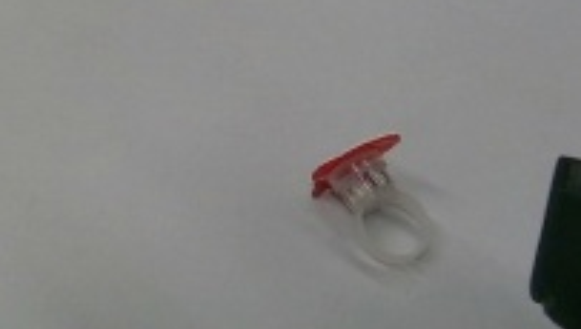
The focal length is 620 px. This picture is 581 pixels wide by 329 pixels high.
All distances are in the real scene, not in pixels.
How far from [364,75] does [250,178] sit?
0.189 feet

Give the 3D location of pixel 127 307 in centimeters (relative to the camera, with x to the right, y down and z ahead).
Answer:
(-4.4, 3.9, 16.5)

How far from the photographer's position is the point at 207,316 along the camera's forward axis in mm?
164

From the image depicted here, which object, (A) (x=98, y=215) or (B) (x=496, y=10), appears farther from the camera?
(B) (x=496, y=10)

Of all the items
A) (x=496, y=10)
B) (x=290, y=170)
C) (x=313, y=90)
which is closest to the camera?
(x=290, y=170)

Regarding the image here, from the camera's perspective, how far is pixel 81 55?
23.2 cm

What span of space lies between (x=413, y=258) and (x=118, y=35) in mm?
140

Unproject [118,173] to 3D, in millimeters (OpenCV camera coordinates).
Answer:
(-55, 3, 195)

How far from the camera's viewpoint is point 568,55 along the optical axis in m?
0.222

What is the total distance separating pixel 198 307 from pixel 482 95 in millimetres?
113

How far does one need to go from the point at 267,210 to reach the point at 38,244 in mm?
69

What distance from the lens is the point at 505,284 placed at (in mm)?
170

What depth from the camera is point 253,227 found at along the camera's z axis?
18.1 centimetres

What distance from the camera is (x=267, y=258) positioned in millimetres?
175

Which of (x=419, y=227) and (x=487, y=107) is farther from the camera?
(x=487, y=107)

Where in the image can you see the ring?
(376, 195)

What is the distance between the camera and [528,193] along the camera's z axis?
18.8 centimetres

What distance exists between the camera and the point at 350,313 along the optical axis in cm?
16.5
